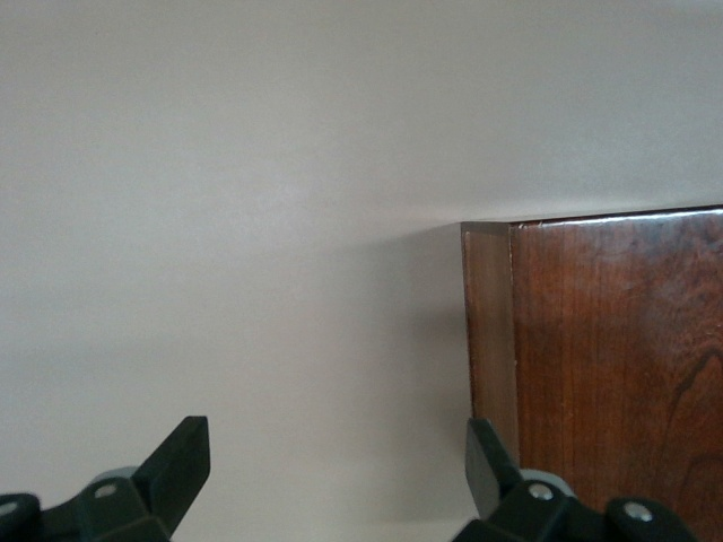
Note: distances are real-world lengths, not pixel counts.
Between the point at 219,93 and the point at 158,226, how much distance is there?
0.187 metres

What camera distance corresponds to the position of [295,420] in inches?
23.37

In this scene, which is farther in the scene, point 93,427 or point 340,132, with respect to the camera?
point 93,427

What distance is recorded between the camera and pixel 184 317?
0.581 meters

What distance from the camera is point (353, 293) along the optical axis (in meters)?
0.569

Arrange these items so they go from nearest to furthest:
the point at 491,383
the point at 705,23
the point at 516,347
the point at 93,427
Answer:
the point at 516,347
the point at 491,383
the point at 705,23
the point at 93,427

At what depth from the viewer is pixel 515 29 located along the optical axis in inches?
20.53

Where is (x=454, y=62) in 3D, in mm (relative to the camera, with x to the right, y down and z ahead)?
(109, -259, 529)

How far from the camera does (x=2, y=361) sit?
59.9cm

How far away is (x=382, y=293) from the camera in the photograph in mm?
568

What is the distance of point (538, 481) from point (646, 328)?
29.1 centimetres

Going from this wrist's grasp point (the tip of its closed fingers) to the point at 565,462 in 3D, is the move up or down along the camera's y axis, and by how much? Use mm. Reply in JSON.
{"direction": "down", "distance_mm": 94}

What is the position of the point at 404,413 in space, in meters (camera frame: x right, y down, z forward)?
(0.054, 0.185, 0.587)

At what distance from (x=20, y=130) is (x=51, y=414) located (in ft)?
1.261

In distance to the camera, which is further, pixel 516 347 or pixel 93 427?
pixel 93 427

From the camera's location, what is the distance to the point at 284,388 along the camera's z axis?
0.589 meters

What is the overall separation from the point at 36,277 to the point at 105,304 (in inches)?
3.92

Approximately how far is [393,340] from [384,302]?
0.053m

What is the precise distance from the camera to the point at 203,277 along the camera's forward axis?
574mm

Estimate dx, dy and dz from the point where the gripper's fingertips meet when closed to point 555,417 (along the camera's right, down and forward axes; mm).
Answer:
(168, 55, 196)

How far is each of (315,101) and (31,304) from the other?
0.469 meters

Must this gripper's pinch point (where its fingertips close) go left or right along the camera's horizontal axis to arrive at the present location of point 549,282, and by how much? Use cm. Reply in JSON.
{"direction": "right", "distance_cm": 15.7}

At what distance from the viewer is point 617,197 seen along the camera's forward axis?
0.542 meters

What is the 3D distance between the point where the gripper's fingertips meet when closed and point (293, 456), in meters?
0.482

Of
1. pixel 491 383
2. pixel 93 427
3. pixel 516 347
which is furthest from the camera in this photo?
pixel 93 427

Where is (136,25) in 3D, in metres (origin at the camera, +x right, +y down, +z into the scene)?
(-0.283, -0.310, 0.537)
